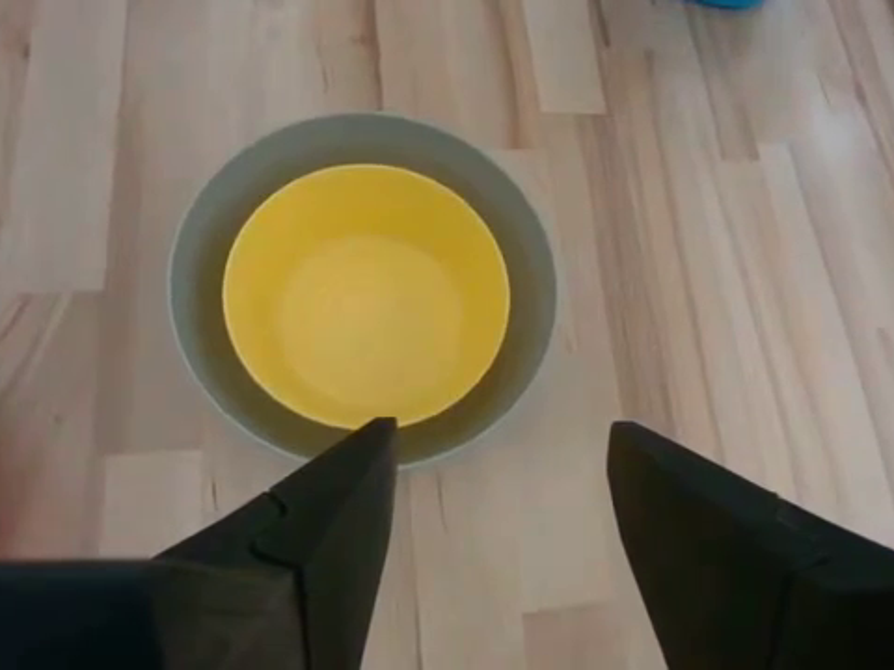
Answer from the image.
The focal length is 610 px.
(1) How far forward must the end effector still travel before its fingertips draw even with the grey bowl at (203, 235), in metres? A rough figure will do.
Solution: 0.16 metres
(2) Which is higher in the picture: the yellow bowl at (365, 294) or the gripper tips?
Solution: The yellow bowl at (365, 294)
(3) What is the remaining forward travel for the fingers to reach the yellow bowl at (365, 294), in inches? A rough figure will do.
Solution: 7 inches
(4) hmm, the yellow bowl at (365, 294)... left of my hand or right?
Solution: Left
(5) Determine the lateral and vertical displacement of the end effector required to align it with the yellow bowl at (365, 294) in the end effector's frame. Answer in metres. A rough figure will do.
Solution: 0.06 metres to the left and 0.03 metres down
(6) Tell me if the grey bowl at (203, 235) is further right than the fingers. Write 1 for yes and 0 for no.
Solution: 0
